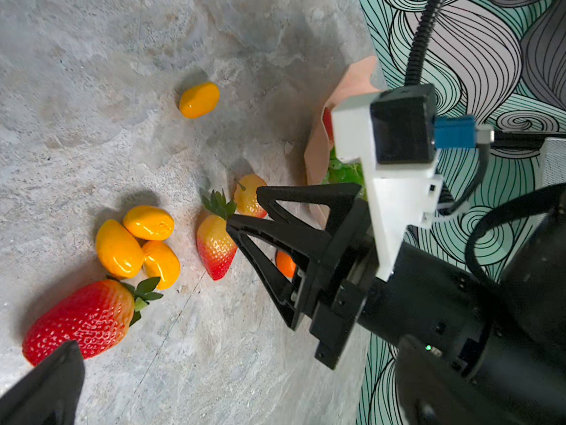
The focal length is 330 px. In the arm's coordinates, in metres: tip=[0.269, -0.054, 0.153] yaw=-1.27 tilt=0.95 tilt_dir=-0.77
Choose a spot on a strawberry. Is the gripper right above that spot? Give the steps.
Strawberry: at (93, 317)
Going straight down, the gripper lands at: (32, 250)
Error right in the picture ≈ 0.020 m
Error up in the picture ≈ -0.036 m
Picture right, in the arm's axes = (cos(yaw), sin(yaw)) = (cos(-1.27), sin(-1.27)) = (0.296, -0.955)
Picture up, in the arm's axes = (-sin(yaw), cos(yaw)) = (0.955, 0.296)
Move = error right × picture right + error up × picture up = 0.020 × (0.296, -0.955) + (-0.036) × (0.955, 0.296) = (-0.028, -0.030) m
Target = tip + move = (0.269, -0.054) + (-0.028, -0.030) = (0.241, -0.084) m
Distance to move = √((-0.028)² + (-0.030)²) = 0.041 m
Lined up (within 0.02 m)? 0.041 ≥ 0.02, so no
